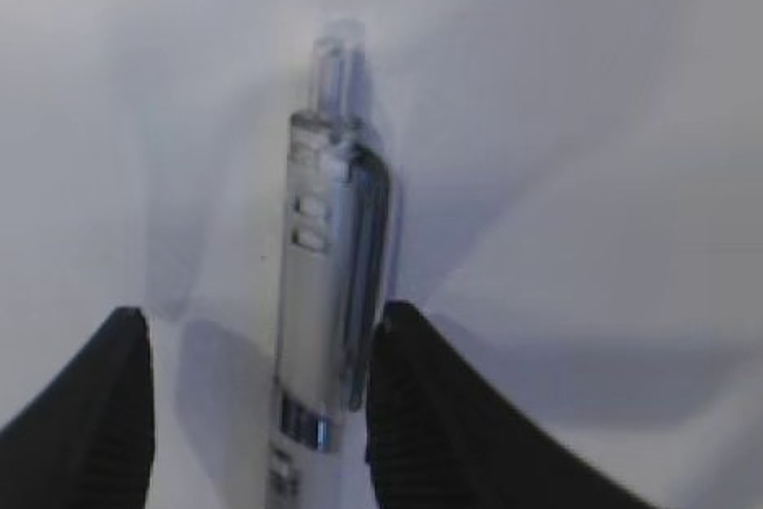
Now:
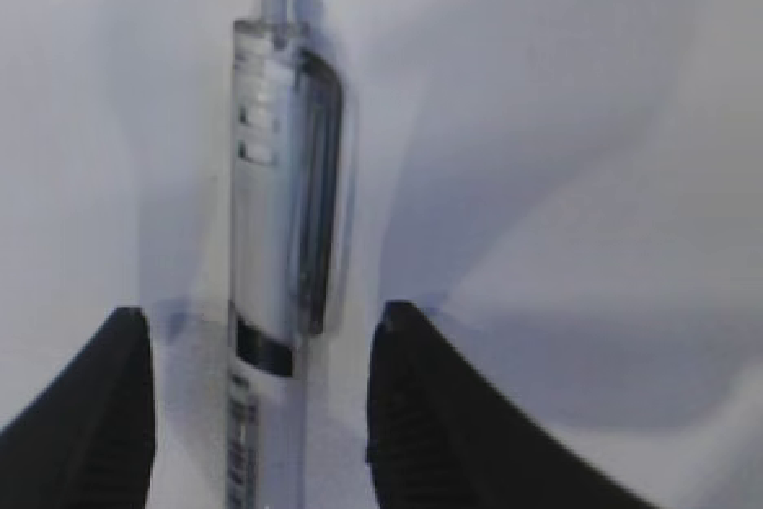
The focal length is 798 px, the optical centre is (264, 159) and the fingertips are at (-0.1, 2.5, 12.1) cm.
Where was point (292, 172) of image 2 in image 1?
[341, 258]
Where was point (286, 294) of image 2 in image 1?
[329, 371]
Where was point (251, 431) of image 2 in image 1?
[292, 504]
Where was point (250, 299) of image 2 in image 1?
[295, 375]
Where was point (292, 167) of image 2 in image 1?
[341, 253]
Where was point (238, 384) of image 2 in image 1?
[281, 457]
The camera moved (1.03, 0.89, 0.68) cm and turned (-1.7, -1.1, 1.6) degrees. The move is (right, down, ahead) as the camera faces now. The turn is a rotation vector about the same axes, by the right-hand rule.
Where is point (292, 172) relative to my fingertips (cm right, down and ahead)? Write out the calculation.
In image 1: (341, 258)
Lens distortion: small
Corrected for the turn = (341, 258) rotated by (1.7, 1.1, -1.6) degrees = (359, 232)
Shift in x = 359 - 292 = 67 px
Pixels from centre = 359 - 264 = 95 px
Depth = (focal length · move right - pixels from centre · move ahead) / shift = (798 · 1.03 - 95 · 0.68) / 67 = (821.94 - 64.6) / 67 = 757.34 / 67 = 11.3 cm
Right of the camera = (x - centre x) · depth / focal length = (292 - 264) · 11.3 / 798 = 0.4 cm
Down from the camera = (y - centre y) · depth / focal length = (172 - 159) · 11.3 / 798 = 0.2 cm
From the fingertips = (right, down, depth) - fingertips = (0.4, 0.2, 11.3) - (-0.1, 2.5, 12.1) = (0.5, -2.3, -0.8) cm
If I closed now, would that point be between the fingertips? no
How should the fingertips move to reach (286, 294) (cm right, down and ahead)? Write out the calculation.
In image 1: (329, 371)
Lens distortion: small
Corrected for the turn = (329, 371) rotated by (1.7, 1.1, -1.6) degrees = (349, 344)
Shift in x = 349 - 286 = 63 px
Pixels from centre = 349 - 264 = 85 px
Depth = (focal length · move right - pixels from centre · move ahead) / shift = (798 · 1.03 - 85 · 0.68) / 63 = (821.94 - 57.8) / 63 = 764.14 / 63 = 12.1 cm
Right of the camera = (x - centre x) · depth / focal length = (286 - 264) · 12.1 / 798 = 0.3 cm
Down from the camera = (y - centre y) · depth / focal length = (294 - 159) · 12.1 / 798 = 2.0 cm
From the fingertips = (right, down, depth) - fingertips = (0.3, 2.0, 12.1) - (-0.1, 2.5, 12.1) = (0.4, -0.5, 0.0) cm
If I closed now, would that point be between the fingertips? yes
